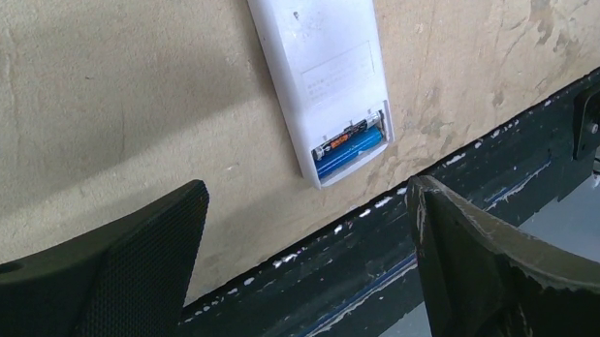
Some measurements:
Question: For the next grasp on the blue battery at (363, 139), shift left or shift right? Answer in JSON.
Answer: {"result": "right"}

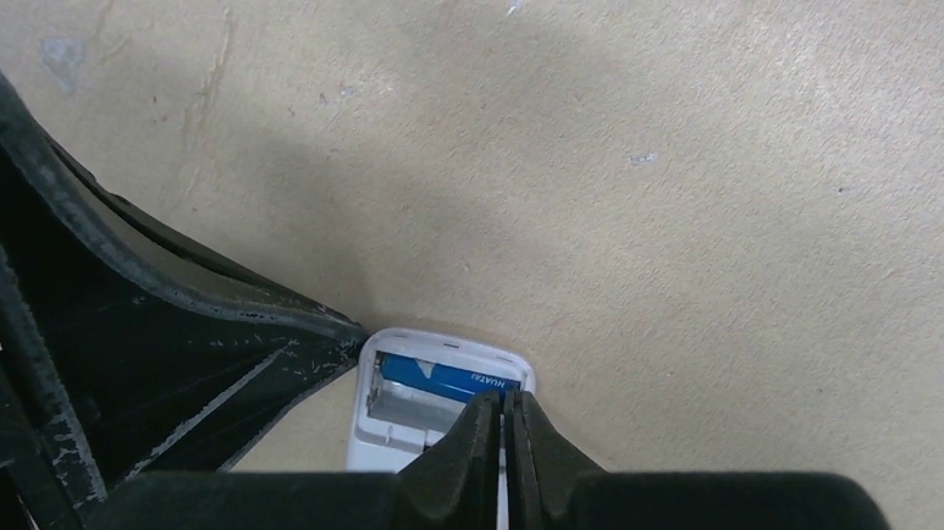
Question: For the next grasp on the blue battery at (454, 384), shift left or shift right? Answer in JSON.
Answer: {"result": "left"}

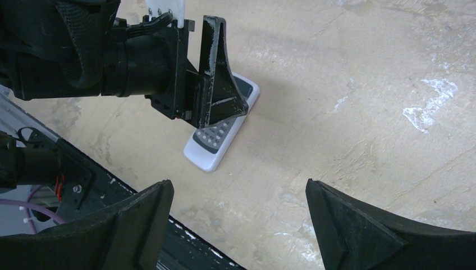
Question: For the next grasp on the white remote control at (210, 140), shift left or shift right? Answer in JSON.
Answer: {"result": "left"}

